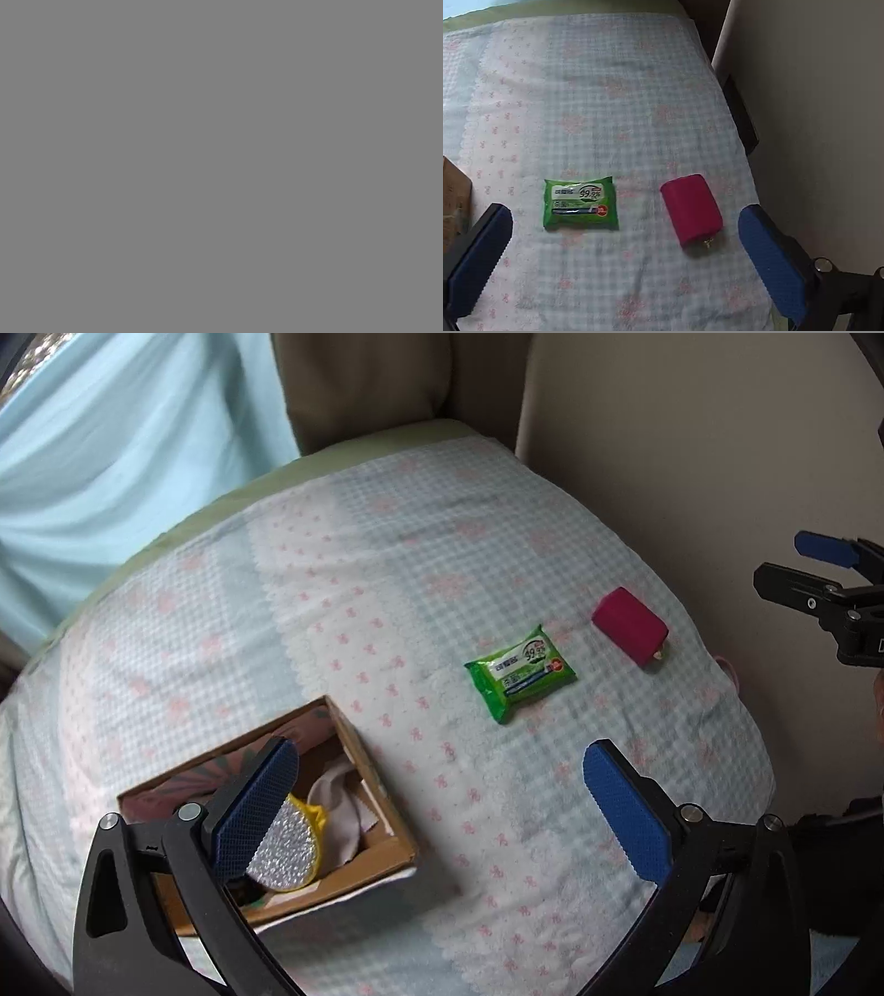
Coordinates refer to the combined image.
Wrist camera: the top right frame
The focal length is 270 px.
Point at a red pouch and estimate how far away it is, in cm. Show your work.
Pixel: (691, 208)
Opposite edges: (670, 221), (717, 203)
Span in pixels = √((717 − 670)² + (221 − 203)²) = 50 px
Actual span ≈ 7.2 cm
Depth = focal length × actual span / span in pixels = 270 × 7.2 / 50 = 38.9 cm
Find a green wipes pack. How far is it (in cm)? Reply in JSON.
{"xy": [582, 203], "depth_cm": 38.8}
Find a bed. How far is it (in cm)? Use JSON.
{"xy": [623, 103], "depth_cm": 51.4}
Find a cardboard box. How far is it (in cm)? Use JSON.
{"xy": [448, 203], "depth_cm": 33.8}
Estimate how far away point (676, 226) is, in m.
0.372
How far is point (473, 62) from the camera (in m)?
0.586
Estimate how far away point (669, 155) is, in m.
0.454
